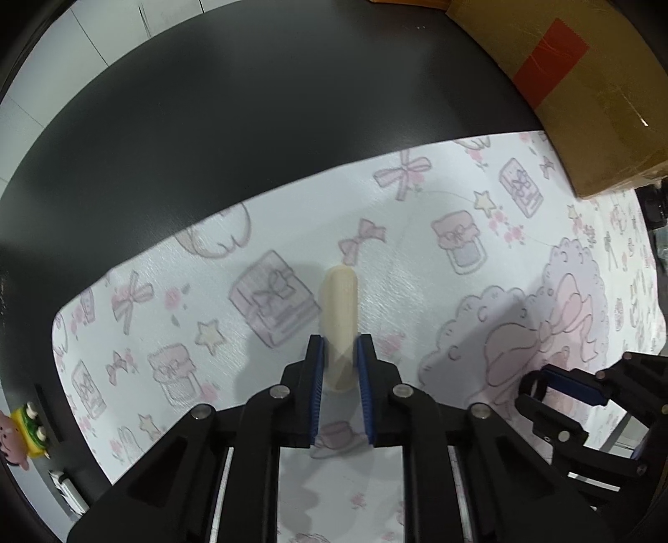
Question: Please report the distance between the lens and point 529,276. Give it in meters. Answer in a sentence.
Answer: That's 0.142 m.

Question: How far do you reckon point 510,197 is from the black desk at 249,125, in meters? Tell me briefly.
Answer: Best guess: 0.186 m.

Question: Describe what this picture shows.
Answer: A black gripper reaches over a dark table with a white mat printed with pink bows, gifts and stars, with a pale rounded stick between its fingers and a cardboard box nearby.

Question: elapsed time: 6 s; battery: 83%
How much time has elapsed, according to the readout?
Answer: The elapsed time is 6 seconds.

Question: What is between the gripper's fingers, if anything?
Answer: a cream-coloured, rounded stick-shaped object

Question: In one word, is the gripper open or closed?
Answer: Open

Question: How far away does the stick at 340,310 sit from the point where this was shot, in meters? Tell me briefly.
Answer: Estimated at 0.126 m.

